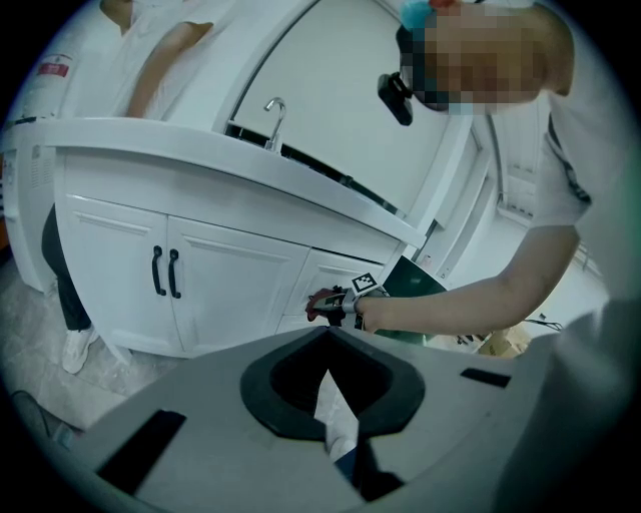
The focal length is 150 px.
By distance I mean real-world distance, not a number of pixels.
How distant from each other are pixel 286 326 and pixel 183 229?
382mm

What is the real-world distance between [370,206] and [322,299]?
0.269m

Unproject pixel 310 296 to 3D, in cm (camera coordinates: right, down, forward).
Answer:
(-3.6, 11.6, 41.8)

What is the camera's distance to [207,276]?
0.271m

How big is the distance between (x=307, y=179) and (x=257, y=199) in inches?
3.76

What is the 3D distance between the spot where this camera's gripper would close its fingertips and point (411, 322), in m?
0.236

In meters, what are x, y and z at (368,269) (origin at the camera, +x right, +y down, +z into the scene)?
(0.140, 0.043, 0.463)

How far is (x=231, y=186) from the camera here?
216mm

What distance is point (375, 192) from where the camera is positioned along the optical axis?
1079 millimetres

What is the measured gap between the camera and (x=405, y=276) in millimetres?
631

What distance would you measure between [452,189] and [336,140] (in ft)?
5.696

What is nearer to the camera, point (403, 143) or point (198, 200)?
point (198, 200)

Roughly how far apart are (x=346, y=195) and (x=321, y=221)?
0.079m

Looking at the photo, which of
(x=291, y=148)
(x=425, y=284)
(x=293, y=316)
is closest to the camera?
(x=293, y=316)

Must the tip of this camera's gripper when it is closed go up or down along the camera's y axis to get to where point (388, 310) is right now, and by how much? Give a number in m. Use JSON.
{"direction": "down", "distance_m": 0.062}

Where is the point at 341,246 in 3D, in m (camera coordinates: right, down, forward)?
(0.044, -0.021, 0.376)

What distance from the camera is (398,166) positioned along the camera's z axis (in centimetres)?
103.6

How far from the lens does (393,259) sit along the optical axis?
1.610 ft

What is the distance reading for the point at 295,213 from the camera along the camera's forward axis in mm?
287

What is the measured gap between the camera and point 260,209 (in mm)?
256

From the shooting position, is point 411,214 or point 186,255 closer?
point 186,255

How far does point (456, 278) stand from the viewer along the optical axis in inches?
103.46

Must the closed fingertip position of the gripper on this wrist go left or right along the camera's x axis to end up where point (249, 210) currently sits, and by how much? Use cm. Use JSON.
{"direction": "left", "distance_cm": 14.0}

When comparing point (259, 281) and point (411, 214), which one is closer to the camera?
point (259, 281)

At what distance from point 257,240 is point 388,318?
0.310 metres

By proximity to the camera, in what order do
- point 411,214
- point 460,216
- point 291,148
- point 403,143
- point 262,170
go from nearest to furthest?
point 262,170 → point 291,148 → point 403,143 → point 411,214 → point 460,216

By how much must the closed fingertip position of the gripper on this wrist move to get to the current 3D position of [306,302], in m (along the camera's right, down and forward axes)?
(-0.057, 0.084, 0.318)
